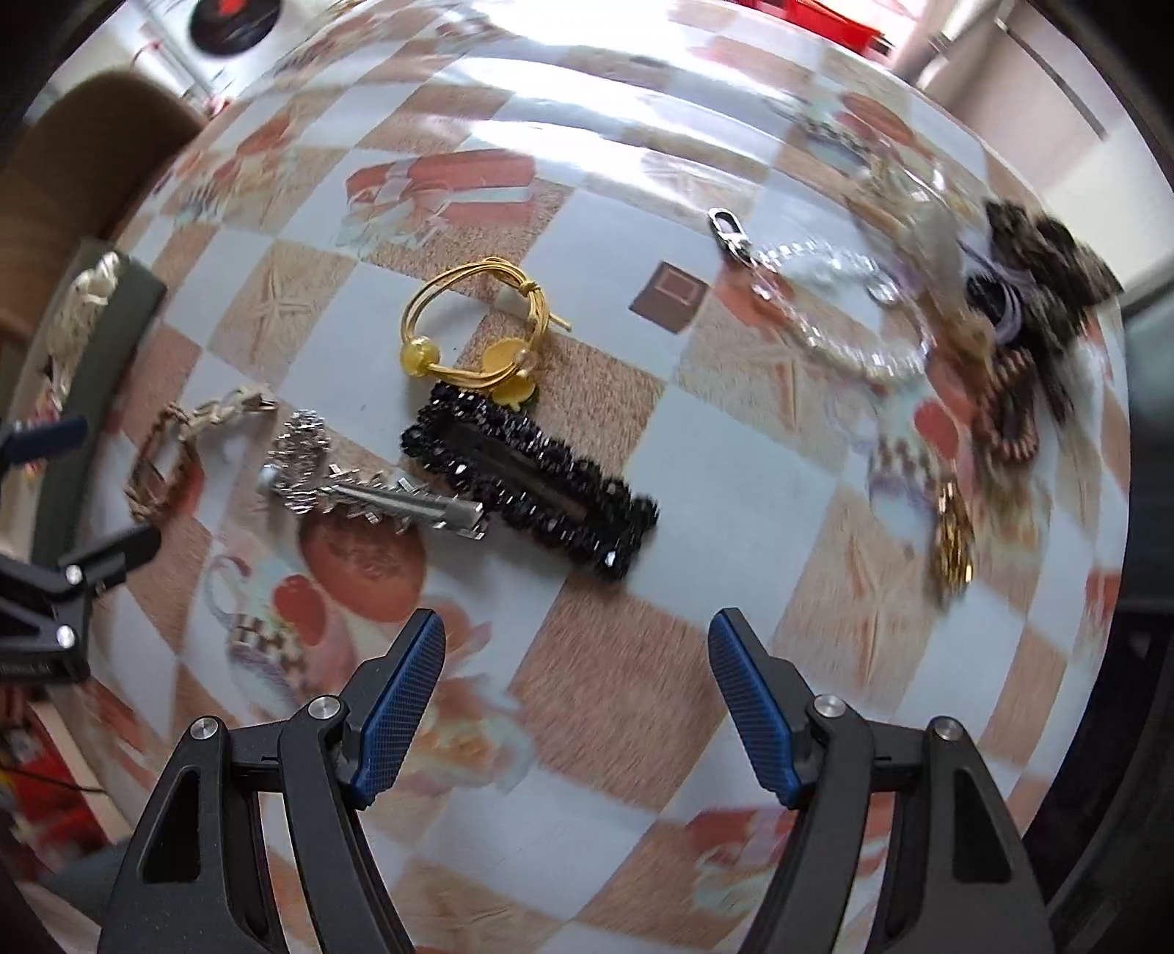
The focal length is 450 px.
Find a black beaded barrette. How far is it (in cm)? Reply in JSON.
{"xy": [491, 452], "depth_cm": 13.1}
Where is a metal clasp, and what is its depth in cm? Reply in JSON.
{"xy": [723, 223], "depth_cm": 14.3}
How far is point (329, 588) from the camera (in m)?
0.14
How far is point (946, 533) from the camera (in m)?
0.12
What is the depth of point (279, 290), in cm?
15.2
